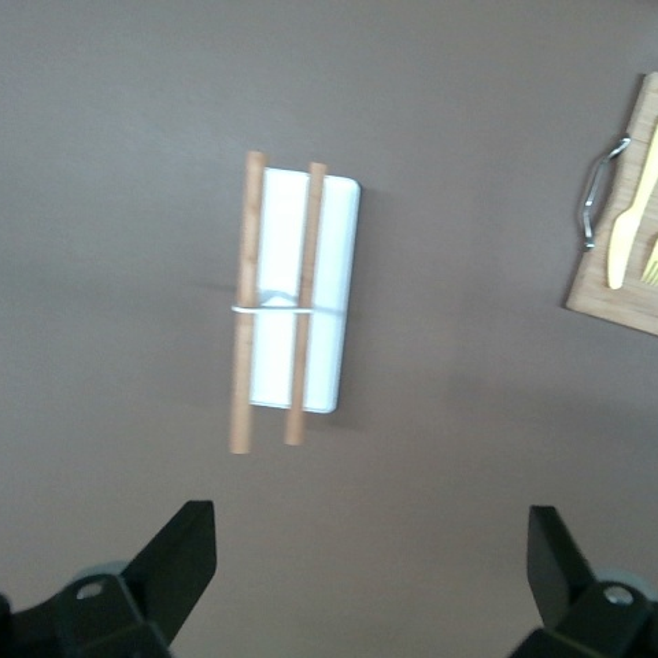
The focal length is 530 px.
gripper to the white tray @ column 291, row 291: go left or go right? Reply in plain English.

Left, as far as I can tell.

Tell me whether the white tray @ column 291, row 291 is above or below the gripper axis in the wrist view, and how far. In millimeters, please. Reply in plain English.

Jog 73mm up.

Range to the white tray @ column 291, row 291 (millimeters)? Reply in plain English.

Depth: 486mm.

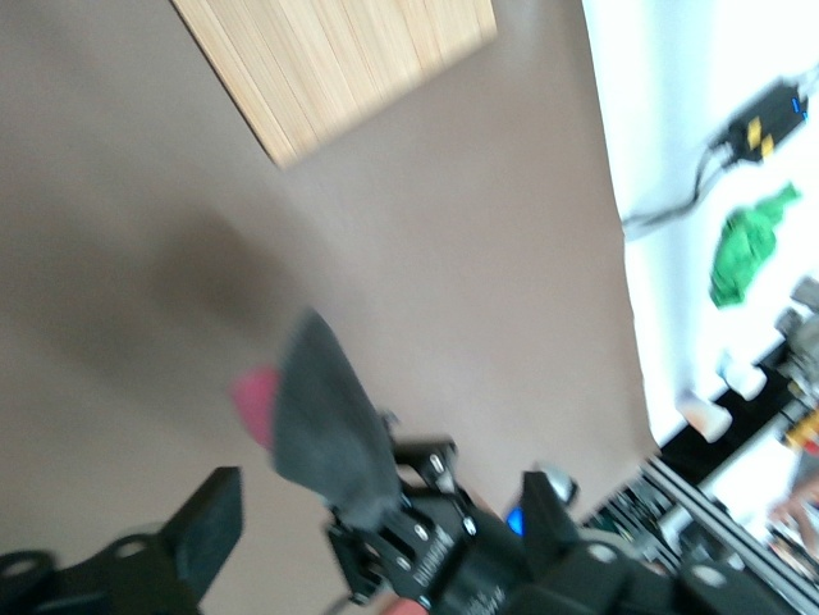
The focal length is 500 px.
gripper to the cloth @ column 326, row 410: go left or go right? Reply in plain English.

Left, as far as I can tell.

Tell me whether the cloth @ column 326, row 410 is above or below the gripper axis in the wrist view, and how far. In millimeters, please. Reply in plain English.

Jog 4mm up.

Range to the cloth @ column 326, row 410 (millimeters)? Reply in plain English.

Depth: 255mm.

